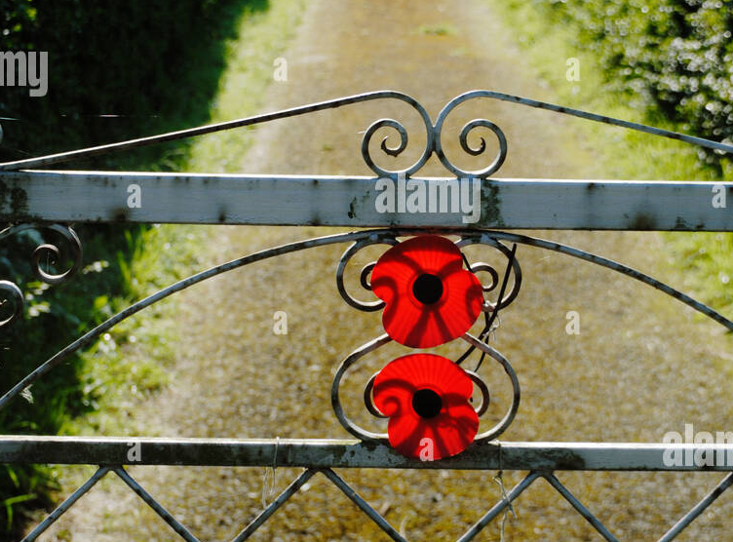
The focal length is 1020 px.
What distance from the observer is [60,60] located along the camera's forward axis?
241 inches

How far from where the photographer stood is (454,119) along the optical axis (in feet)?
30.6

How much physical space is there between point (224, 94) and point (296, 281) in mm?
3969

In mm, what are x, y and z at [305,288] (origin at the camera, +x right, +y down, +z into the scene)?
(-362, 101, 6159)

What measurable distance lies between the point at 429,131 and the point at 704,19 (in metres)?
5.52

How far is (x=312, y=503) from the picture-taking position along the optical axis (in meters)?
4.20

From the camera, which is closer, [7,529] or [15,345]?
[7,529]

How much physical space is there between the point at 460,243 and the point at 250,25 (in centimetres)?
1097

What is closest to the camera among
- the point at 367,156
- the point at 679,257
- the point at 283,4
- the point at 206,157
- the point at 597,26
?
the point at 367,156

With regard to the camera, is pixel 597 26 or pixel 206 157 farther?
pixel 597 26

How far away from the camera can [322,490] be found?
4.32m

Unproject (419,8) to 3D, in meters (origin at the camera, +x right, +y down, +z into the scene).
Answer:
(0.80, -3.95, 15.26)

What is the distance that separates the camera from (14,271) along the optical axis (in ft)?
16.4

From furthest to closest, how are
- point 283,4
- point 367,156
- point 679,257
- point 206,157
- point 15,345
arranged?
point 283,4 > point 206,157 > point 679,257 > point 15,345 > point 367,156

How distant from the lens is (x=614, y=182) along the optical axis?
1.87 m

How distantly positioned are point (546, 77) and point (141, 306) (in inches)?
352

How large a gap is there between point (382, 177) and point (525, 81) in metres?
8.89

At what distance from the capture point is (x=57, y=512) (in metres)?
2.21

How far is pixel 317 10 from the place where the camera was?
14.6 meters

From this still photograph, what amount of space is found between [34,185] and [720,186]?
4.37 ft

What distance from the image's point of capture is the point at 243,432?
4792 millimetres

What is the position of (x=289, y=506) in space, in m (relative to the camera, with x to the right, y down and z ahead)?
(-0.31, 0.95, 4.16)

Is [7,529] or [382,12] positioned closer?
[7,529]
